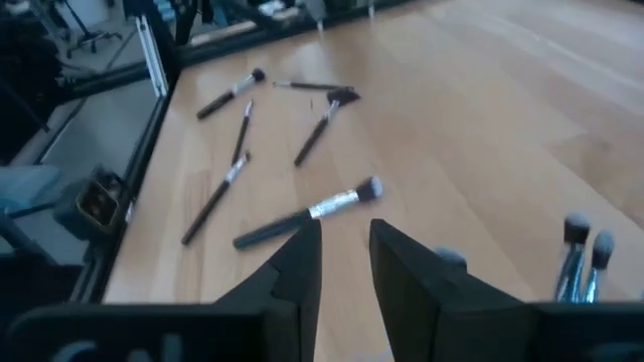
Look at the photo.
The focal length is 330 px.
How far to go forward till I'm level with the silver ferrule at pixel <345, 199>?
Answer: 19.6cm
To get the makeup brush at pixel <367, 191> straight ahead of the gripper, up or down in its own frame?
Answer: down
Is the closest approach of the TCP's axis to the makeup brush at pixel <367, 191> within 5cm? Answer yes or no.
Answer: no
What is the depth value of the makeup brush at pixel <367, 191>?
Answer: 31.6cm
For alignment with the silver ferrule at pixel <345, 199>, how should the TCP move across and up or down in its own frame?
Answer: 1.4cm right / 7.2cm down
